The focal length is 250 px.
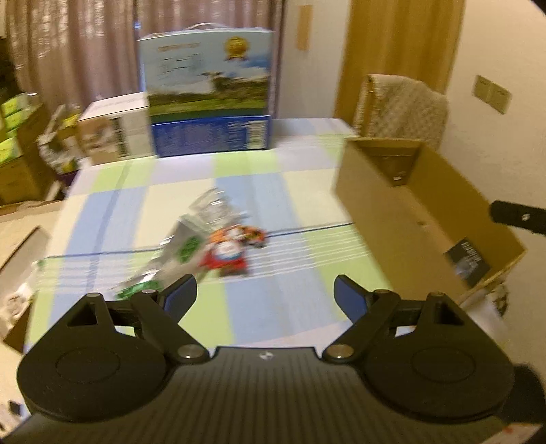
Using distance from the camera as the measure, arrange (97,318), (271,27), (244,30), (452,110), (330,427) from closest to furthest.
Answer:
1. (330,427)
2. (97,318)
3. (244,30)
4. (452,110)
5. (271,27)

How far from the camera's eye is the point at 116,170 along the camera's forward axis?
0.524 m

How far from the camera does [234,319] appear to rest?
0.317m

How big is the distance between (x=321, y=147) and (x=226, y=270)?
0.441 m

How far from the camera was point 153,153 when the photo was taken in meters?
0.567

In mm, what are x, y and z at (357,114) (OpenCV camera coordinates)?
(308, -351, 796)

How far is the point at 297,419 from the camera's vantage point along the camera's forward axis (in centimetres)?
3.8

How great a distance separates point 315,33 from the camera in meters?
0.806

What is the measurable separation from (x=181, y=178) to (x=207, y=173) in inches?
2.29

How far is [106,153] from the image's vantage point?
52.0 cm

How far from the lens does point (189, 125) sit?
53.0 centimetres

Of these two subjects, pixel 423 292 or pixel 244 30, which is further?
pixel 244 30

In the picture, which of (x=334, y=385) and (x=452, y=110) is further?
(x=452, y=110)

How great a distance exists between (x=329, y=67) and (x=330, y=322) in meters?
0.808

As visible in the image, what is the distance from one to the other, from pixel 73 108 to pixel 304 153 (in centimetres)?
158.9

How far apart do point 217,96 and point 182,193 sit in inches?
8.87

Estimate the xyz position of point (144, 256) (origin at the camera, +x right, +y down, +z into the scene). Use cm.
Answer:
(-20.3, 6.7, 37.4)

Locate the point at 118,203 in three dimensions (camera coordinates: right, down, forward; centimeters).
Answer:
(-30.6, -2.5, 45.0)

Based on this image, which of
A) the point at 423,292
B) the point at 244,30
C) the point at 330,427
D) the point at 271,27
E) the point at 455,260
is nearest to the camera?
the point at 330,427

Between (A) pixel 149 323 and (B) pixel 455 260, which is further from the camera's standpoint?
(B) pixel 455 260

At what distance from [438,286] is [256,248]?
0.914 feet

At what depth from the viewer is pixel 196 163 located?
0.560m

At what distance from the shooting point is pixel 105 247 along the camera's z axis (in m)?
0.375
